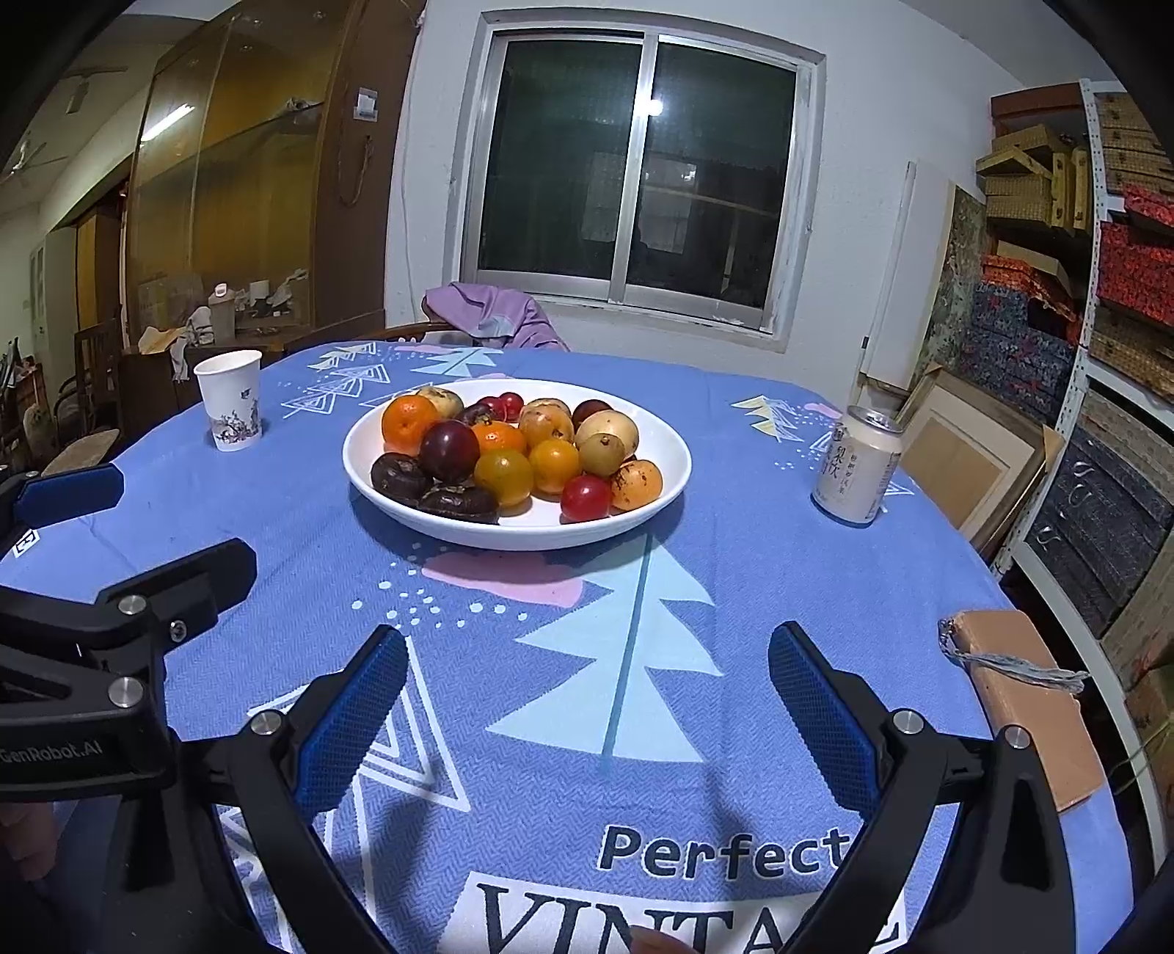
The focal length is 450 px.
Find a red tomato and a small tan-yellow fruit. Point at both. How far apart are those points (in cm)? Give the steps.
Red tomato: pixel (585, 498), depth ≈ 26.9 cm
Small tan-yellow fruit: pixel (637, 481), depth ≈ 27.9 cm
Gap in the image plane ≈ 3.4 cm
Depth gap = 27.9 - 26.9 = 1.0 cm
Straight-line distance = sqrt(gap in the image plane^2 + depth gap^2) = sqrt(3.4^2 + 1.0^2) = 3.5 cm
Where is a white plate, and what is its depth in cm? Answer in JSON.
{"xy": [540, 528], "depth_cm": 22.7}
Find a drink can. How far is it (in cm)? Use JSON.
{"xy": [866, 442], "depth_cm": 30.9}
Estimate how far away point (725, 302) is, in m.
1.41
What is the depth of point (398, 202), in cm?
118.7
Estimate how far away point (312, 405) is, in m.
0.43
